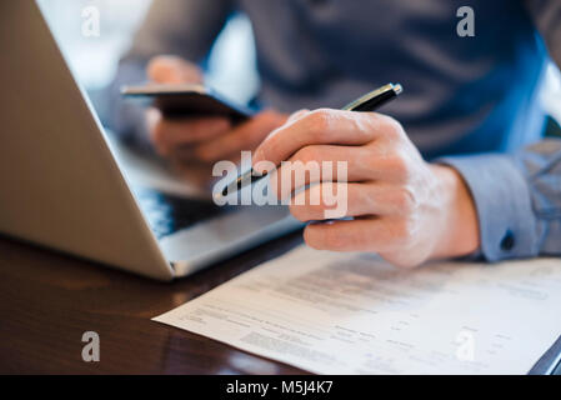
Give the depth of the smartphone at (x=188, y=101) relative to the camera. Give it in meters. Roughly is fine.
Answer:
Roughly 0.66 m.
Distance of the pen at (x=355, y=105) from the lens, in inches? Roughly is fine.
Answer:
Maybe 21 in.
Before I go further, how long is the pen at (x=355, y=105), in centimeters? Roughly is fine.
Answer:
I make the pen at (x=355, y=105) about 14 cm.
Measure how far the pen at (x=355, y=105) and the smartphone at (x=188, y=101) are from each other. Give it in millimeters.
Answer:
Just about 192 mm.
